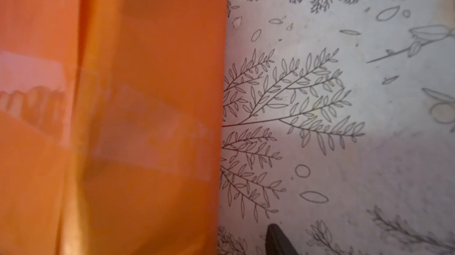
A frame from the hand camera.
Robot, how far are your fingertips from the glossy orange wrapping paper at column 75, row 125? No need to be exact. Reply in plain English. Answer: Straight-line range from the fingertips to the glossy orange wrapping paper at column 75, row 125: 74 mm.
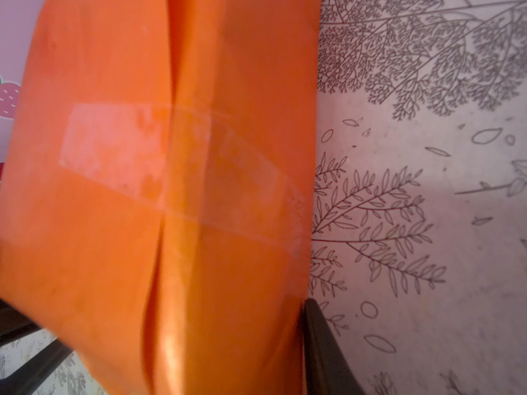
Robot, how far are your fingertips from the glossy orange wrapping paper at column 150, row 251? No need to be exact. Reply in plain English. Answer: Straight-line range from the fingertips to the glossy orange wrapping paper at column 150, row 251: 61 mm.
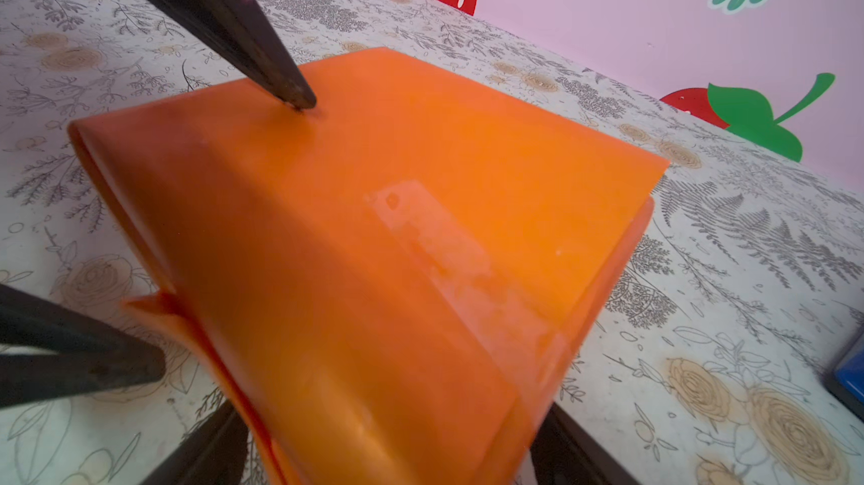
Robot, how far are your fingertips from the orange sheet at column 385, row 246? No need to be exact. Reply in plain English. Answer: Straight-line range from the fingertips to the orange sheet at column 385, row 246: 47 mm.
